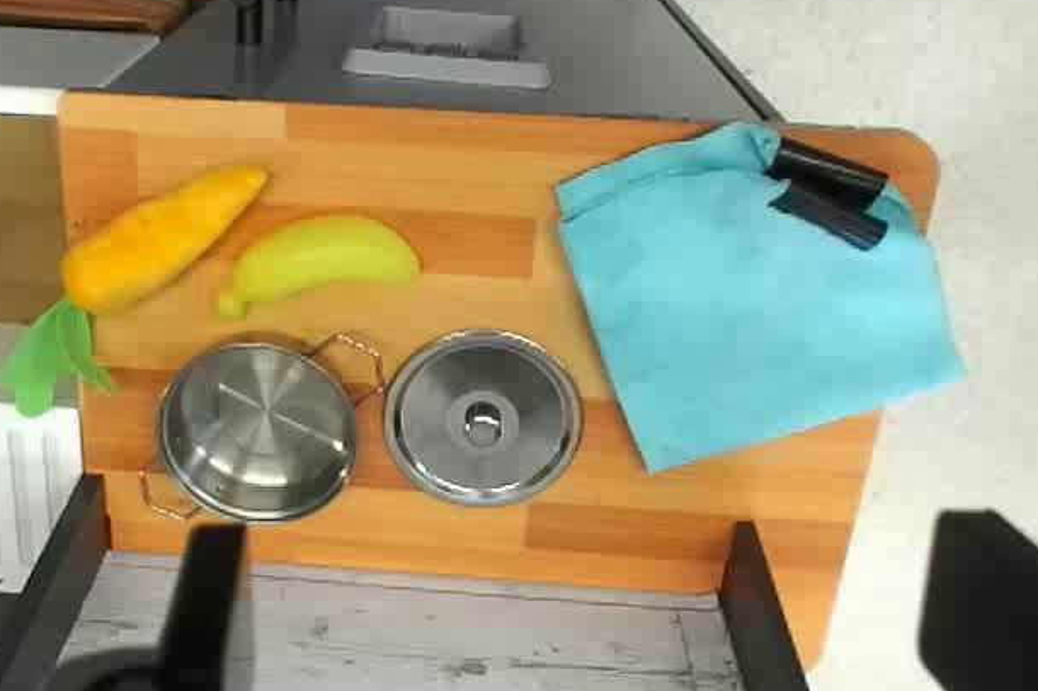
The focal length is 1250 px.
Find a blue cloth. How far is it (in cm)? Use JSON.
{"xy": [766, 307], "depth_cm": 55.7}
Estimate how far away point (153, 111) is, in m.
0.554
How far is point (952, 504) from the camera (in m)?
1.218
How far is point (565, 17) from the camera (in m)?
0.820
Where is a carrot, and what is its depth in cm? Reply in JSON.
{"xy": [160, 240], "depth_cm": 55.6}
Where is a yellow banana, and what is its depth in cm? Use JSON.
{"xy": [322, 257], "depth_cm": 56.0}
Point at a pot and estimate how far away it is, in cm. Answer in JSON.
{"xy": [256, 431], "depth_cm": 62.2}
